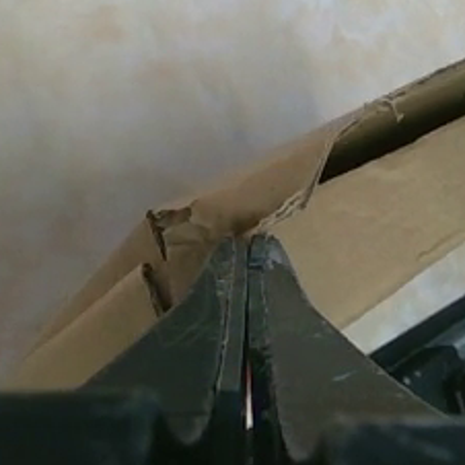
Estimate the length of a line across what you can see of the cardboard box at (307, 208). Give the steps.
Real span ≈ 3.9 cm
Endpoints: (278, 150), (360, 316)
Apparent span = √((360 − 278)² + (316 − 150)²) = 185 px
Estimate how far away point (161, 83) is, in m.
0.325
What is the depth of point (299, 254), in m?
0.166
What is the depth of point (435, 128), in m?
0.239
